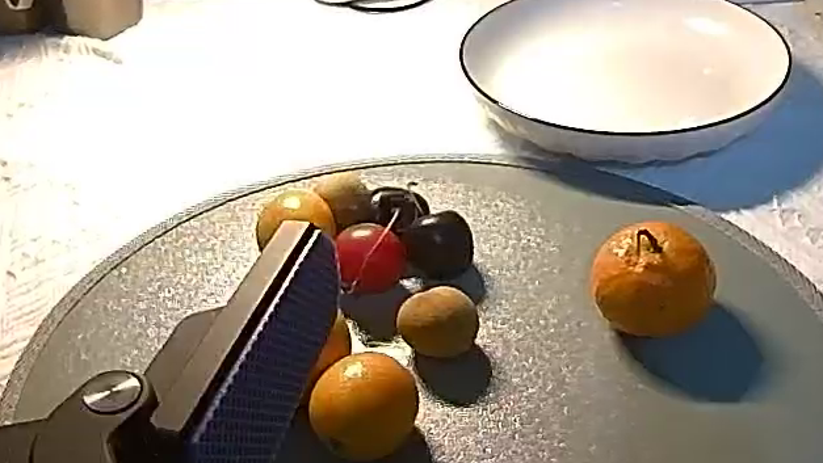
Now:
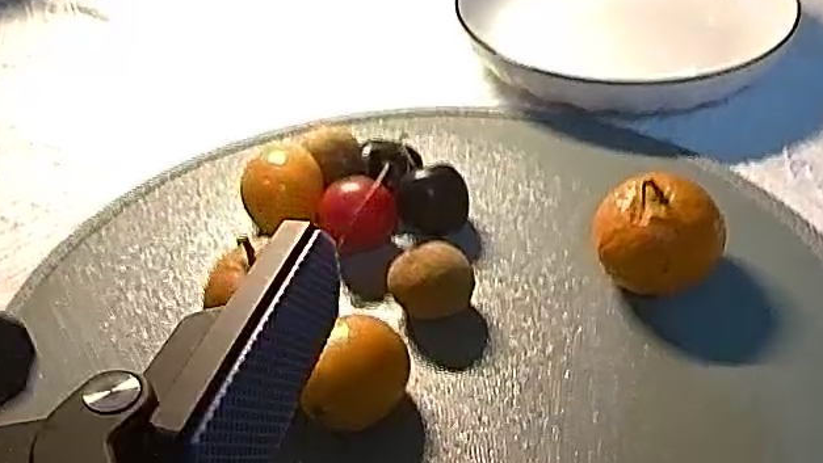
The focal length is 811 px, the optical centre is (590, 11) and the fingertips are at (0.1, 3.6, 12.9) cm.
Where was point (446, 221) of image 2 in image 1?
[452, 265]
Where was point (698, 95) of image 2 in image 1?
[694, 145]
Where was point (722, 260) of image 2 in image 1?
[713, 305]
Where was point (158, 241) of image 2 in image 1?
[176, 281]
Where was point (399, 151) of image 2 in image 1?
[407, 198]
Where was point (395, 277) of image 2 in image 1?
[404, 318]
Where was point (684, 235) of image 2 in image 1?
[677, 281]
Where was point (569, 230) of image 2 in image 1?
[568, 275]
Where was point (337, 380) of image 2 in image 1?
[351, 412]
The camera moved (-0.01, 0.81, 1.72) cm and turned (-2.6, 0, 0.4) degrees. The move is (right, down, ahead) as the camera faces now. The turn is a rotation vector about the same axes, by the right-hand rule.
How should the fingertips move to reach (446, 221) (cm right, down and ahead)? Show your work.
In image 1: (452, 265)
Lens distortion: too large to triangulate
Depth by eye ≈ 28.4 cm
Right of the camera ≈ -5.2 cm
Down from the camera ≈ 7.6 cm
From the fingertips = (right, down, depth) − fingertips = (-5.2, 7.6, 28.4) − (0.1, 3.6, 12.9) = (-5.3, 4.0, 15.5) cm
Between the fingers? no
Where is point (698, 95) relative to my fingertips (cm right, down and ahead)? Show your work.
In image 1: (694, 145)
Lens distortion: too large to triangulate
Depth by eye ≈ 35.3 cm
Right of the camera = (x − centre x) × depth / focal length = (698 − 590) × 35.3 / 811 = 4.7 cm
Down from the camera = (y − centre y) × depth / focal length = (95 − 11) × 35.3 / 811 = 3.7 cm
From the fingertips = (right, down, depth) − fingertips = (4.7, 3.7, 35.3) − (0.1, 3.6, 12.9) = (4.6, 0.1, 22.4) cm
Between the fingers? no
